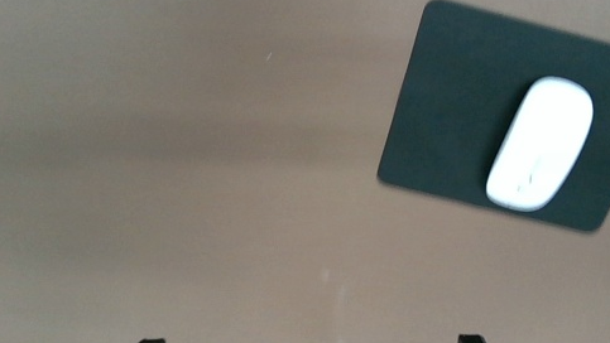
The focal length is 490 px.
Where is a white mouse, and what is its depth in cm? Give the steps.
Pixel: (546, 139)
Endpoints: (513, 209), (571, 81)
Size in pixels = sqrt((571 - 513)^2 + (209 - 81)^2) = 141 px
Real size: about 11.5 cm
Distance from the camera = focal length * real size / size in pixels = 490 * 11.5 / 141 = 40.0 cm
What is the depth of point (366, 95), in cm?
40.1
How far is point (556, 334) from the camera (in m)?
0.490
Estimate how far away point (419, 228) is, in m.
0.449
